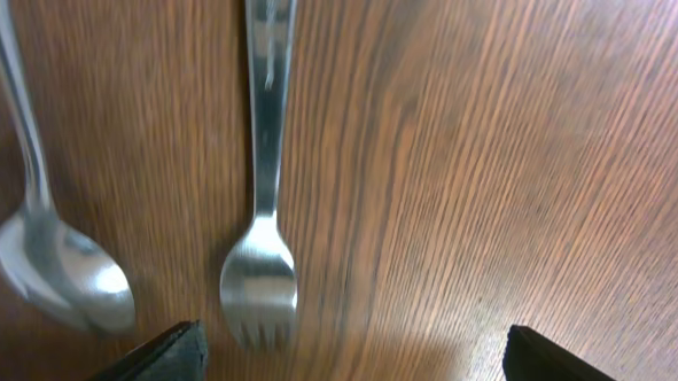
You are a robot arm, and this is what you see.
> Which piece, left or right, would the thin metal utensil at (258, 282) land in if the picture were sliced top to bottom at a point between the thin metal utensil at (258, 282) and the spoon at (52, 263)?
Right.
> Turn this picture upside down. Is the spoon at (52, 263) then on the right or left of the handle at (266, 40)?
Right.
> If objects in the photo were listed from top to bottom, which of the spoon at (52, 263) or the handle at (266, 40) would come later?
The spoon.
